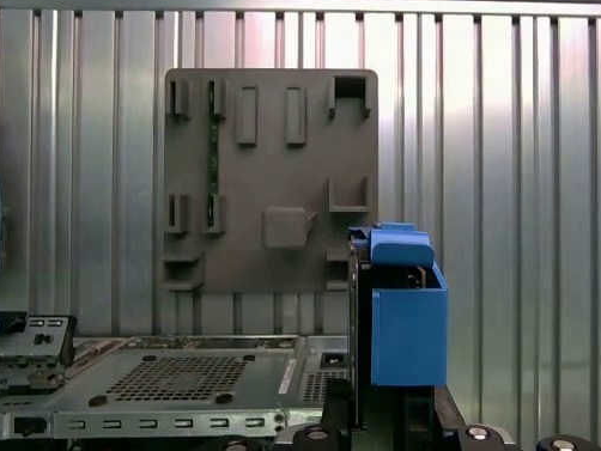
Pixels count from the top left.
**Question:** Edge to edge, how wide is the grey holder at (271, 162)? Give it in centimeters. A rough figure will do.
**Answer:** 20 centimeters

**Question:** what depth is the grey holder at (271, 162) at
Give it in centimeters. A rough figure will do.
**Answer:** 46 centimeters

